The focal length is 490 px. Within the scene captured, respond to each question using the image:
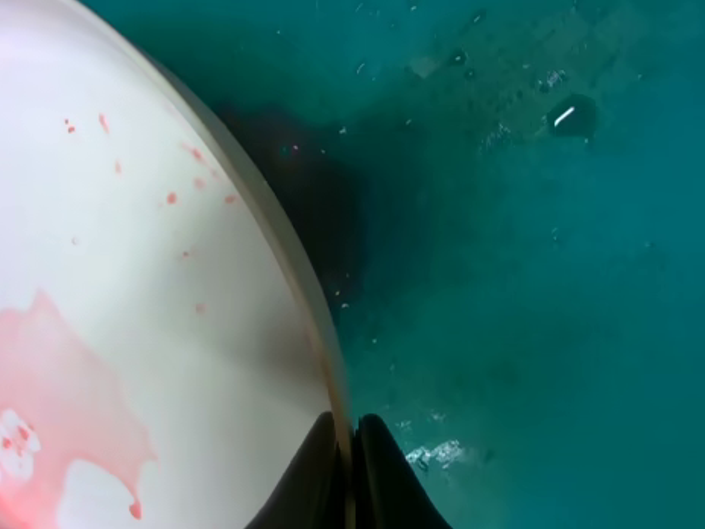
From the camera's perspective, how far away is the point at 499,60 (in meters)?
0.15

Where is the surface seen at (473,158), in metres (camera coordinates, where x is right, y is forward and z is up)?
(0.040, 0.162, 0.035)

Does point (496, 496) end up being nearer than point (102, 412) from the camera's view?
No

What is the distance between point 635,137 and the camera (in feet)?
0.50

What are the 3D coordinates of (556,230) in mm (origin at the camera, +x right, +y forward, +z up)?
(67, 163, 11)

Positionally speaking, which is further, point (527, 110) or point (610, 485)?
point (610, 485)

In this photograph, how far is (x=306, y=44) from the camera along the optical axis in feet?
0.54

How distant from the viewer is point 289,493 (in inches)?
2.49

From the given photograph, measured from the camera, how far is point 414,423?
0.19 m

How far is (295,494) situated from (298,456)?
0.01 m

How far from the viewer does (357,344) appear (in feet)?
0.60

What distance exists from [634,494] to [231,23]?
218 millimetres

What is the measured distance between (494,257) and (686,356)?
71mm

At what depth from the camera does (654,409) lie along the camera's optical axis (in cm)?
17.0

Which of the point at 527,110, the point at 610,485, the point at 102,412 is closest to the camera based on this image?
the point at 102,412

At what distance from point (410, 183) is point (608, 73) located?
6.8 cm

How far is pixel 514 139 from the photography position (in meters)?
0.16

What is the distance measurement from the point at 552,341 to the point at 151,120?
0.14 metres

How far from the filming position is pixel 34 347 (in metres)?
0.14

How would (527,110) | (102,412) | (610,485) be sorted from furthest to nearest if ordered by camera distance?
1. (610,485)
2. (527,110)
3. (102,412)

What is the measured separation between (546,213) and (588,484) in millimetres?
100

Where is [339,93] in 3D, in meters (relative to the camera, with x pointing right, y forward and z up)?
(-0.004, 0.164, 0.057)

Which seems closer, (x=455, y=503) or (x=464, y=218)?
(x=464, y=218)
